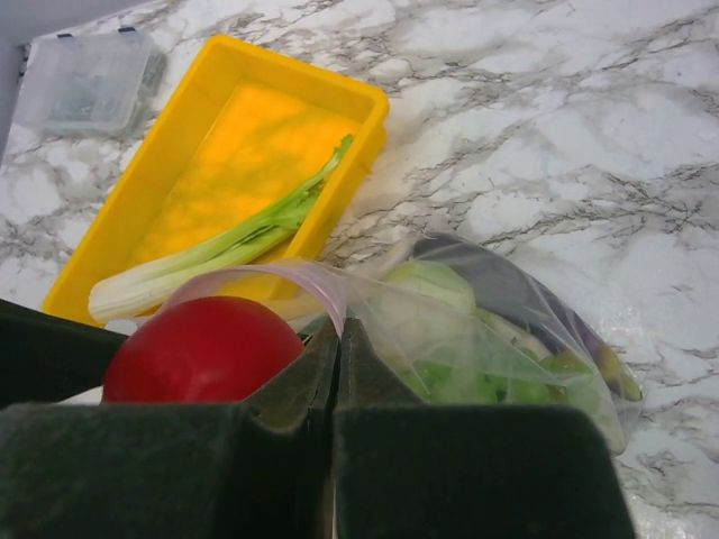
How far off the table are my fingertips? 264 millimetres
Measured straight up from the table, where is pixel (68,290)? 55 millimetres
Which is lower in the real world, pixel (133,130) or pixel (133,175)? pixel (133,130)
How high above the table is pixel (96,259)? 44 millimetres
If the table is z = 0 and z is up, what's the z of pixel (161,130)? 61 millimetres
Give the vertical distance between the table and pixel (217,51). 56 millimetres
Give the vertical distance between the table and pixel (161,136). 57 millimetres
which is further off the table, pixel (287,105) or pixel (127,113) pixel (127,113)
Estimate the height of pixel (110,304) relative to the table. 46 millimetres
